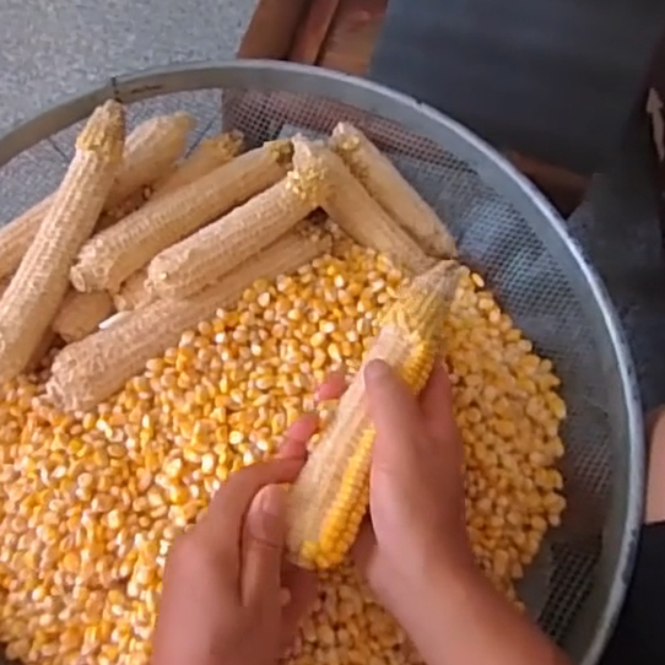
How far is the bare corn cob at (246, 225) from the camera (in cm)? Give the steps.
Endpoints: (149, 296), (321, 177)
Actual size ≈ 14.9 cm
Size in pixels = √((321 - 149)² + (296 - 177)²) = 209 px
Focal length ≈ 730 px
Distance = focal length × actual size / size in pixels = 730 × 14.9 / 209 = 52.0 cm
